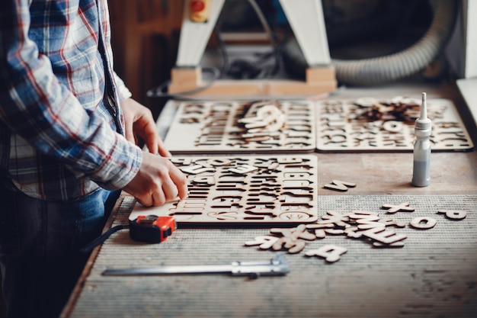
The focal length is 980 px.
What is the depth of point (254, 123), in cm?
190.3
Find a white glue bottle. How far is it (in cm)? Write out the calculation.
Location: (422, 148)
Endpoints: (420, 186), (424, 93)
Apparent span = sqrt((424 - 420)^2 + (186 - 93)^2) = 93 px
Actual span ≈ 14.8 cm
Distance from the camera = focal length * actual span / apparent span = 980 * 14.8 / 93 = 156.0 cm
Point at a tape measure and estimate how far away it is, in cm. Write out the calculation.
Location: (140, 230)
Endpoints: (80, 249), (176, 223)
Apparent span = sqrt((176 - 80)^2 + (249 - 223)^2) = 99 px
Actual span ≈ 14.4 cm
Distance from the camera = focal length * actual span / apparent span = 980 * 14.4 / 99 = 142.5 cm
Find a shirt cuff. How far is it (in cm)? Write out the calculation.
Location: (120, 165)
Endpoints: (105, 187), (133, 144)
Apparent span = sqrt((133 - 105)^2 + (187 - 144)^2) = 51 px
Actual span ≈ 7.4 cm
Distance from the camera = focal length * actual span / apparent span = 980 * 7.4 / 51 = 142.2 cm
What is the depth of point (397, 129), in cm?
186.3
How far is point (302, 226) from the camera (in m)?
1.434
